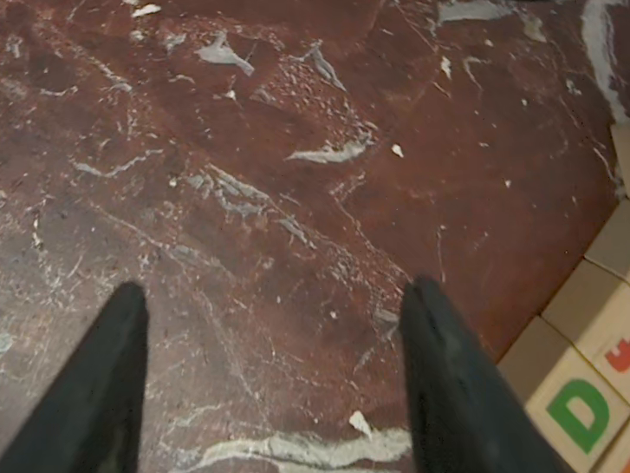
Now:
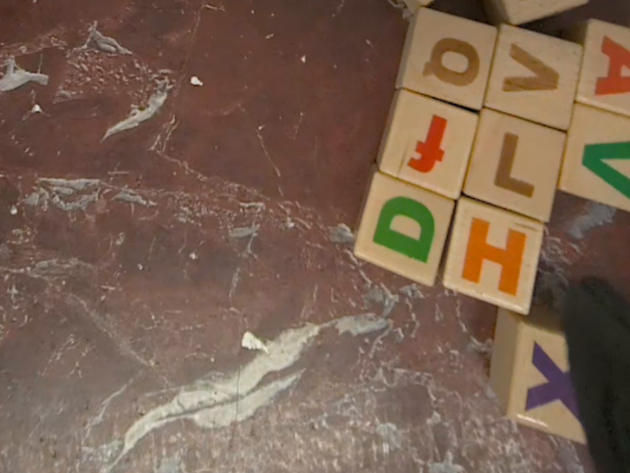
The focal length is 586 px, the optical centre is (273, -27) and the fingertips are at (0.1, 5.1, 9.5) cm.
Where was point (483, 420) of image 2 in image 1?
out of view
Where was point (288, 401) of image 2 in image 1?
out of view
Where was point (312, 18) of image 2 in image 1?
[530, 149]
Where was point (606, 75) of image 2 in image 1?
out of view
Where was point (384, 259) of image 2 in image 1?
[549, 430]
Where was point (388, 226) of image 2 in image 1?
[564, 402]
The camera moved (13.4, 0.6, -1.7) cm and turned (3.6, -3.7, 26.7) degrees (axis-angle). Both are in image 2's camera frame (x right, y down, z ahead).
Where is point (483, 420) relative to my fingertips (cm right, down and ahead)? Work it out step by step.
In image 1: out of view, so can't triangulate
Estimated depth ≈ 22.3 cm
Right of the camera ≈ 8.1 cm
Down from the camera ≈ 15.9 cm
From the fingertips = (right, down, depth) − fingertips = (8.1, 15.9, 22.3) − (0.1, 5.1, 9.5) = (8.0, 10.8, 12.8) cm
Between the fingers? no
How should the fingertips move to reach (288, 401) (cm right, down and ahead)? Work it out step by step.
In image 1: out of view, so can't triangulate
Estimated depth ≈ 23.3 cm
Right of the camera ≈ 0.6 cm
Down from the camera ≈ 15.9 cm
From the fingertips = (right, down, depth) − fingertips = (0.6, 15.9, 23.3) − (0.1, 5.1, 9.5) = (0.5, 10.8, 13.8) cm
Between the fingers? no
